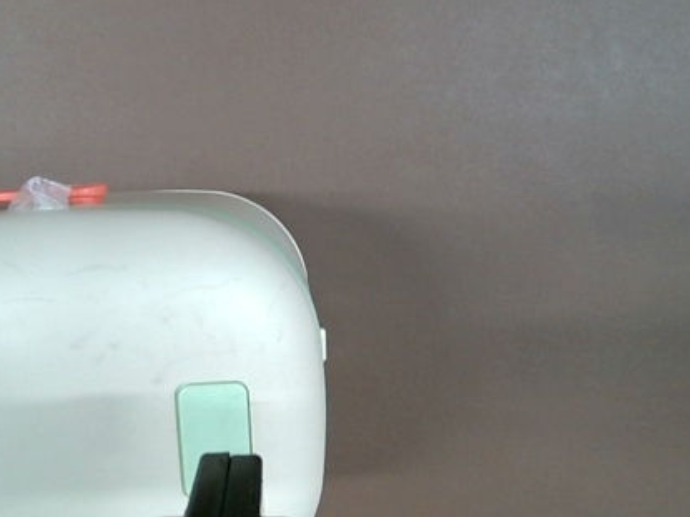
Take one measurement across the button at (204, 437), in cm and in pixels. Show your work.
Physical size ≈ 2.5 cm
Opposite edges: (179, 439), (250, 434)
Apparent size = √((250 − 179)² + (439 − 434)²) = 71 px
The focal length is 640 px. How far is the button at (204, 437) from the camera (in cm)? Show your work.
Depth = focal length × physical size ÷ apparent size = 640 × 2.5 ÷ 71 = 22.5 cm
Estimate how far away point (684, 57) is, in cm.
37.5
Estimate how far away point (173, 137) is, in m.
0.40
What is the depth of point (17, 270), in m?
0.22
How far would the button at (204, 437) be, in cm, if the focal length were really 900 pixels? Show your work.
Depth = focal length × physical size ÷ apparent size = 900 × 2.5 ÷ 71 = 31.7 cm
